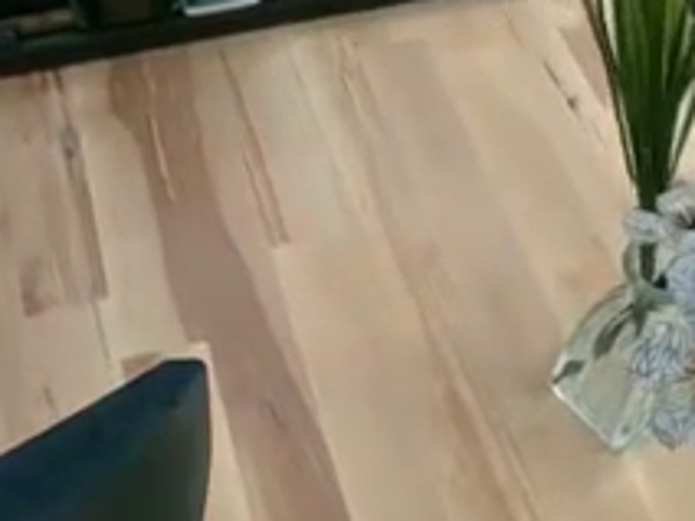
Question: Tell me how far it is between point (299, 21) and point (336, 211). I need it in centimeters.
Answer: Around 16.4cm.

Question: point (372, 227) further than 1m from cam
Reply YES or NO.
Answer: NO.

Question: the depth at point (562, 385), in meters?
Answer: Around 0.538m.

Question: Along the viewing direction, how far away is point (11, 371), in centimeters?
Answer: Around 55.0cm.

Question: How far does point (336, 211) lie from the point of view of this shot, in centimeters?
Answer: Around 61.1cm.

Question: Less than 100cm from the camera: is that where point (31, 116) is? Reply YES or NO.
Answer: YES.

